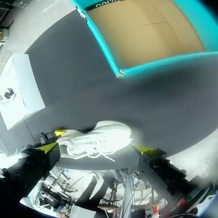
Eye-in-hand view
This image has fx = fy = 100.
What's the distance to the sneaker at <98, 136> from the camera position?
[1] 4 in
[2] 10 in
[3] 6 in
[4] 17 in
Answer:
[2] 10 in
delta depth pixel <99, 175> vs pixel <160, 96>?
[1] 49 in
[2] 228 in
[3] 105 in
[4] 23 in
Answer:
[1] 49 in
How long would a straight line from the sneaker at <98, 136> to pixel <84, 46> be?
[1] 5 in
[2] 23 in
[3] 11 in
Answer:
[3] 11 in
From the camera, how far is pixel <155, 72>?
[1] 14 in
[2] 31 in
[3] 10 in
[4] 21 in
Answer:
[3] 10 in
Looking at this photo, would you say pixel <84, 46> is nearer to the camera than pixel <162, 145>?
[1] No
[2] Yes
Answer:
[2] Yes
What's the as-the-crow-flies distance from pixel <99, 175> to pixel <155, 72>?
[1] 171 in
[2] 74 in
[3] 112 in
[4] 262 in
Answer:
[2] 74 in
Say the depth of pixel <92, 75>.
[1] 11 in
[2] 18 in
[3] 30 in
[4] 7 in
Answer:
[1] 11 in
